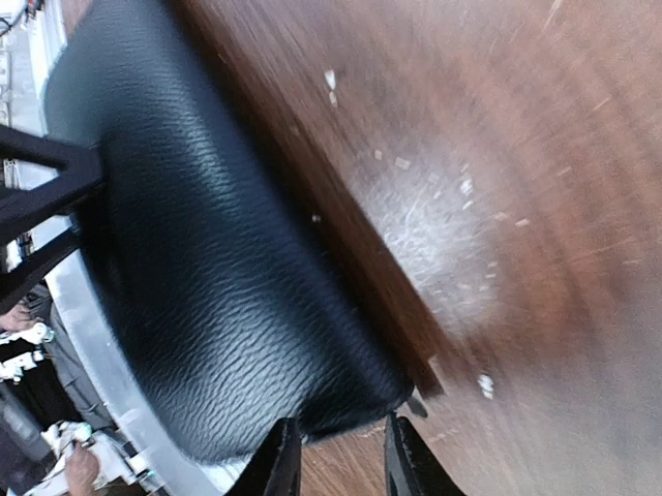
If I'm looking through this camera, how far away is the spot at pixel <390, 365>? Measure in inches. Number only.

3.9

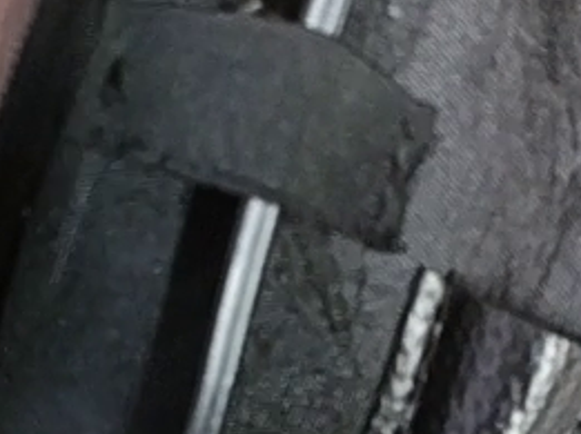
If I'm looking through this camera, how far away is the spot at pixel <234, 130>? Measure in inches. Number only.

3.4

